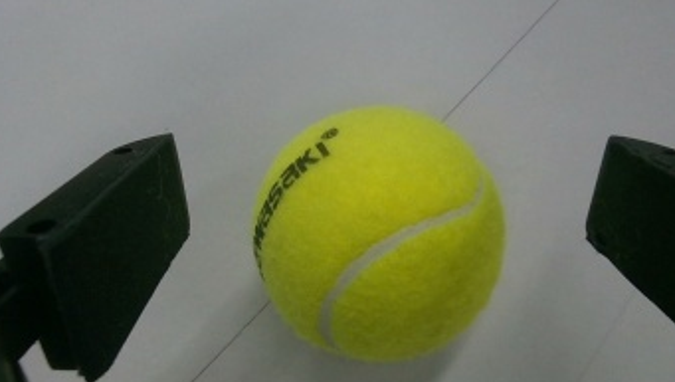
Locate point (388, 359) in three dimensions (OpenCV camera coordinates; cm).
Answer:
(1.2, 4.0, 10.0)

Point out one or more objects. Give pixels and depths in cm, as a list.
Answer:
- yellow tennis ball [383, 232]: 8.5 cm

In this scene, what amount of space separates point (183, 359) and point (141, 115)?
0.281ft

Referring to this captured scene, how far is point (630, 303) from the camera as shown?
14.0cm

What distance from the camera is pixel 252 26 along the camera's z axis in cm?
17.3

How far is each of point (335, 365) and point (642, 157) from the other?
9.9 centimetres

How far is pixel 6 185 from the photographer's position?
146 millimetres

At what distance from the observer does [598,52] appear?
0.176 m

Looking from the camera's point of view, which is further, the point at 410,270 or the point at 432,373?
the point at 432,373

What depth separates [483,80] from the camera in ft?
0.554

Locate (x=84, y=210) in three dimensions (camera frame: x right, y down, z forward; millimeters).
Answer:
(-37, 3, 64)

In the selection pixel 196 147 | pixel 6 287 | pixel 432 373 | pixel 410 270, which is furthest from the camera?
pixel 196 147

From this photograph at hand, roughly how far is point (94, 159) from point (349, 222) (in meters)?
0.109

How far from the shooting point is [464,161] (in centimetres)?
9.6

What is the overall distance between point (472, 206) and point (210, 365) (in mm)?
91

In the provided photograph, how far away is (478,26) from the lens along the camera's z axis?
17.8 cm

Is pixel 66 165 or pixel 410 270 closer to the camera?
pixel 410 270

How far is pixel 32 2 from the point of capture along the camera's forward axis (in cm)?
17.3
